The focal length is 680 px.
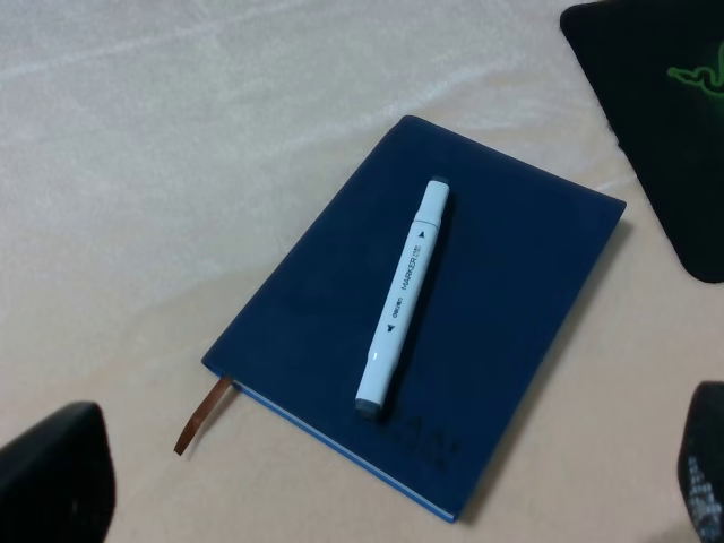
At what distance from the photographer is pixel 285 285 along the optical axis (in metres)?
0.381

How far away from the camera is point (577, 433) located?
346 millimetres

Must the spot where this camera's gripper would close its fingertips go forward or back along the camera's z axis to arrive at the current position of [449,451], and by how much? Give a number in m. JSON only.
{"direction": "forward", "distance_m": 0.209}

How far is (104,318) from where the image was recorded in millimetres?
382

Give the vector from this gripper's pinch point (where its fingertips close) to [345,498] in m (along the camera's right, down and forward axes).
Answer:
(-0.014, 0.077, 0.206)

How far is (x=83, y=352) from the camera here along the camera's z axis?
1.219 feet

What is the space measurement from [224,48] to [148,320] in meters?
0.219

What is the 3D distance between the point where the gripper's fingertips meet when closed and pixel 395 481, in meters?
0.214

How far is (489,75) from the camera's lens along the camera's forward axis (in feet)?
1.567

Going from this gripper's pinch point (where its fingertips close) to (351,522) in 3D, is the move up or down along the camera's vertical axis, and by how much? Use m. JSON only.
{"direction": "down", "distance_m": 0.086}

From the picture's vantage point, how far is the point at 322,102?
46.5cm

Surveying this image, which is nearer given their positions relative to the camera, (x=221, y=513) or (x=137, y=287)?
(x=221, y=513)

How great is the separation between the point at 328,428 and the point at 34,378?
15.9 cm

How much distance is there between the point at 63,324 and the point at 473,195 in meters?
0.244

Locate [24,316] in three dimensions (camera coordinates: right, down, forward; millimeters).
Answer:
(-190, 23, 384)

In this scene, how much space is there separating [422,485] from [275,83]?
291 millimetres

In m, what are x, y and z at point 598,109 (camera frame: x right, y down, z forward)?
(0.153, -0.110, 0.458)

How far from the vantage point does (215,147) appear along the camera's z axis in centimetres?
44.6

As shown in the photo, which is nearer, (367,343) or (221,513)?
(221,513)

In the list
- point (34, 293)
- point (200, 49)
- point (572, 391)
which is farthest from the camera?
point (200, 49)

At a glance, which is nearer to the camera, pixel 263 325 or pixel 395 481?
pixel 395 481

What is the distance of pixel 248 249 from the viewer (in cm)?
40.5

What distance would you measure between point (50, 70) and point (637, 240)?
1.334 ft

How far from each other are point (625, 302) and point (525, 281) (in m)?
0.057

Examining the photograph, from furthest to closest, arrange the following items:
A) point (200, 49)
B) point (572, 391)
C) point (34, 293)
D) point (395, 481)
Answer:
point (200, 49) > point (34, 293) > point (572, 391) > point (395, 481)

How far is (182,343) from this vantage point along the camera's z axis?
1.226 feet

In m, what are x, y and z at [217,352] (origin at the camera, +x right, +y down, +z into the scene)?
(-0.079, 0.040, 0.361)
